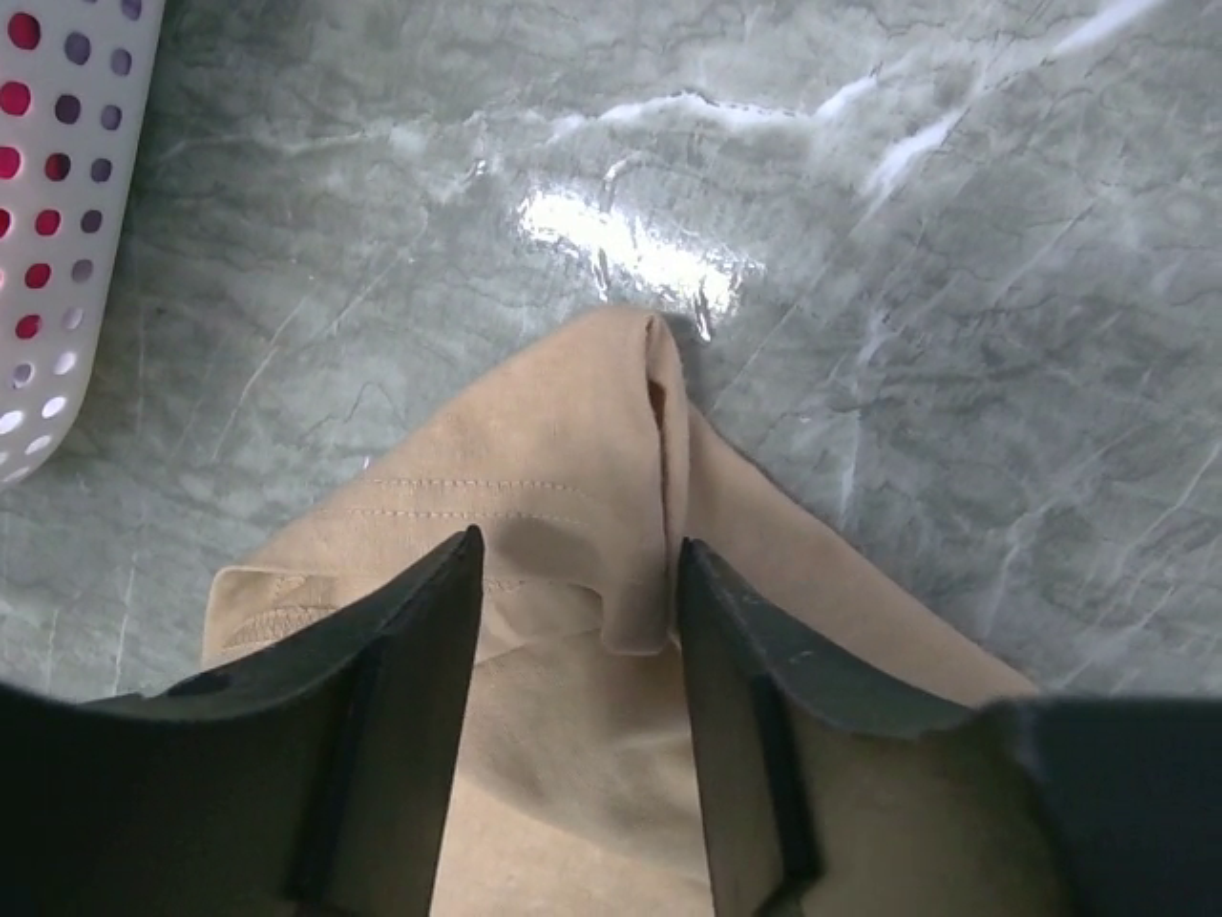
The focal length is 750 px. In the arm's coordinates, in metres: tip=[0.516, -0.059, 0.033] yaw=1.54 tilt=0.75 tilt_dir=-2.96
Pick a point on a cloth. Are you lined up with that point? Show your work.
Cloth: pixel (583, 463)
Going straight down, the gripper lands at: (582, 548)
Offset right in the picture ≈ 0.000 m
Offset up in the picture ≈ 0.018 m
Picture right, in the arm's axes = (cos(yaw), sin(yaw)) = (cos(1.54), sin(1.54)) = (0.031, 1.000)
Picture up, in the arm's axes = (-sin(yaw), cos(yaw)) = (-1.000, 0.031)
Move = offset right × picture right + offset up × picture up = 0.000 × (0.031, 1.000) + 0.018 × (-1.000, 0.031) = (-0.018, 0.001) m
New position = tip + move = (0.516, -0.059) + (-0.018, 0.001) = (0.498, -0.058) m
Distance to move = √((-0.018)² + 0.001²) = 0.018 m
Lined up (within 0.02 m)? 0.018 < 0.02, so yes
